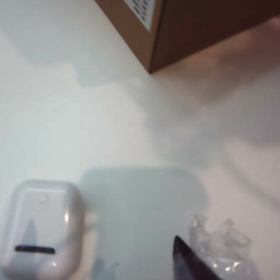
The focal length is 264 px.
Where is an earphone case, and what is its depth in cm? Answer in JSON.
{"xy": [41, 228], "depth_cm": 15.2}
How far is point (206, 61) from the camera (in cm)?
22.8
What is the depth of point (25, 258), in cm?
14.8
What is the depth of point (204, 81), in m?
0.220
